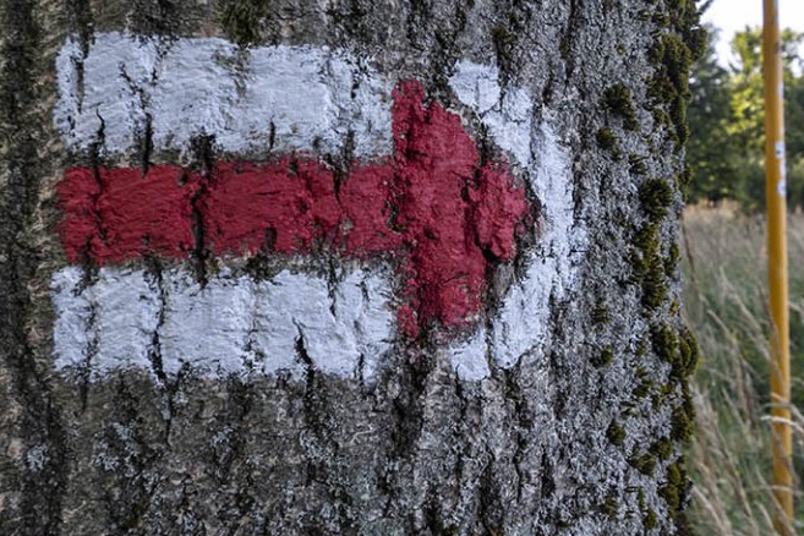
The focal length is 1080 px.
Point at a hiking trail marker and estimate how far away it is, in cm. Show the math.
Pixel: (300, 214)
Edge pixels: (56, 196), (579, 233)
Apparent span = √((579 - 56)² + (233 - 196)²) = 524 px
Physical span ≈ 15.8 cm
Depth = focal length · physical span / apparent span = 1080 · 15.8 / 524 = 32.6 cm
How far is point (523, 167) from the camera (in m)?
0.36
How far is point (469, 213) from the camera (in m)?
0.35
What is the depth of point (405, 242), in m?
0.34
